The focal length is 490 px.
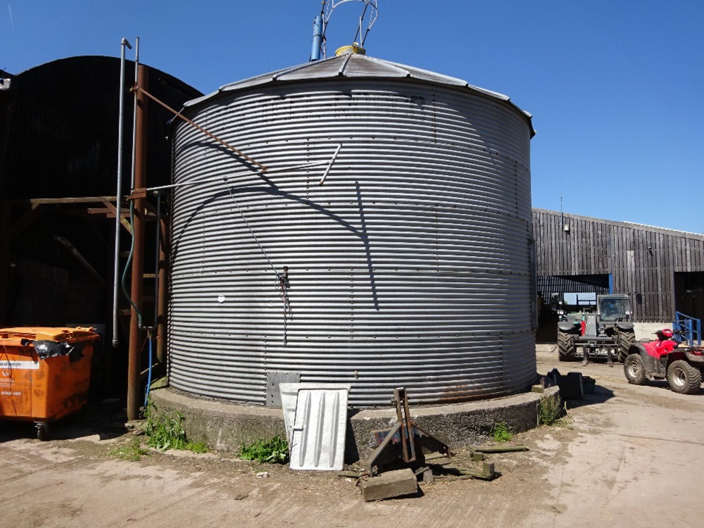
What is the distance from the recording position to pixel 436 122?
840 centimetres

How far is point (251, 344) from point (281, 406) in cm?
110

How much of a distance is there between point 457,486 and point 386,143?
518 cm

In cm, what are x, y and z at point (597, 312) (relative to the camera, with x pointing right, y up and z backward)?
(1059, -210, -2139)

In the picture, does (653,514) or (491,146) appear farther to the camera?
(491,146)

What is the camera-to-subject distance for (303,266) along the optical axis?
786 cm

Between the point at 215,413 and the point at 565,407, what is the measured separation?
6847 mm

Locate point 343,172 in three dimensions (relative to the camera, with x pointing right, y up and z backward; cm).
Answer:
(-14, 146, -796)

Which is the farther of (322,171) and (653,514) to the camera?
(322,171)

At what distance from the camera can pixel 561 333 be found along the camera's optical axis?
20.5m

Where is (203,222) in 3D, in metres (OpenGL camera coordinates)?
(-2.67, 0.76, -8.91)

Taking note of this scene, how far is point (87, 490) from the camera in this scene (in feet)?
20.5

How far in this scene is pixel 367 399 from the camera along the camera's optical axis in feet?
25.1

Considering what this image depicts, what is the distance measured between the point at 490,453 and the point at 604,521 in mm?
2169

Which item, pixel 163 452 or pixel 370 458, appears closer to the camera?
pixel 370 458

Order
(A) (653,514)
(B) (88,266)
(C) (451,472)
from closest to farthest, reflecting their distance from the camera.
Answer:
(A) (653,514)
(C) (451,472)
(B) (88,266)

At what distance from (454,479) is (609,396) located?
304 inches

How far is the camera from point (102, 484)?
6.42 meters

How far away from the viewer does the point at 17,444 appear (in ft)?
27.1

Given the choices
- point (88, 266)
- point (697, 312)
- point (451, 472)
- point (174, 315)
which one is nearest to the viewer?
point (451, 472)

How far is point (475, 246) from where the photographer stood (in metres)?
8.54

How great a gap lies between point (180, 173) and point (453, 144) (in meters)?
5.32

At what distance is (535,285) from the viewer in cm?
1058
